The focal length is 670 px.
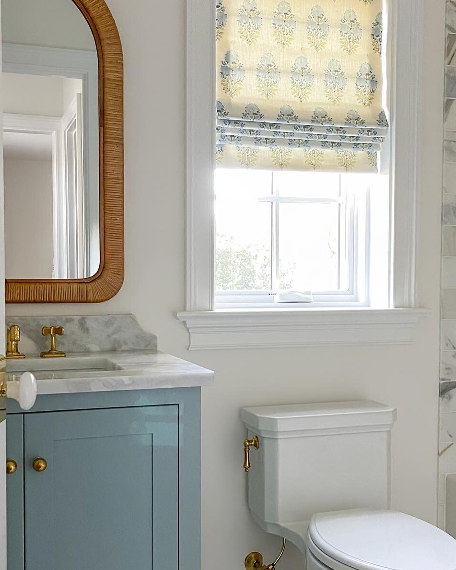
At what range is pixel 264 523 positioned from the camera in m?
2.03

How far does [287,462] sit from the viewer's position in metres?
2.00

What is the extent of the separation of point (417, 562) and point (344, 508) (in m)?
0.49

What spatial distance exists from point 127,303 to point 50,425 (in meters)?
0.69

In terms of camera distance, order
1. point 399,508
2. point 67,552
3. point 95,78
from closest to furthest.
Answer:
1. point 67,552
2. point 95,78
3. point 399,508

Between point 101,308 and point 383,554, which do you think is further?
point 101,308

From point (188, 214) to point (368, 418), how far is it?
84cm

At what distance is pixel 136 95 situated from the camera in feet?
6.78

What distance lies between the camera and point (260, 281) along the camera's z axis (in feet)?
7.75

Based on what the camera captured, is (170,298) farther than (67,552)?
Yes

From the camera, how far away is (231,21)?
2.21 meters

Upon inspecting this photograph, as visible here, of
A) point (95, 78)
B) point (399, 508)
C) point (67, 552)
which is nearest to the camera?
point (67, 552)

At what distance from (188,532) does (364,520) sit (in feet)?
1.84

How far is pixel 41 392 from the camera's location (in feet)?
4.52

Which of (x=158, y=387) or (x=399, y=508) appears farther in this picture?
(x=399, y=508)

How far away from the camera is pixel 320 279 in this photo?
2.44 m

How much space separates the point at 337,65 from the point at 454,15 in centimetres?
47

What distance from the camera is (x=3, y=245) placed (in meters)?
0.85

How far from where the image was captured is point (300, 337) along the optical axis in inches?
88.6

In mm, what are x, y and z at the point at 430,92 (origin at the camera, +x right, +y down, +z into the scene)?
(697, -661, 2410)

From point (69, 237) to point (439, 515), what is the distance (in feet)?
5.31

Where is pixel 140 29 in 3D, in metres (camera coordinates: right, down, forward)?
(-0.27, -0.77, 2.07)

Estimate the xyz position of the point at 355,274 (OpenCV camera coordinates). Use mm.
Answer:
(458, -35, 2468)
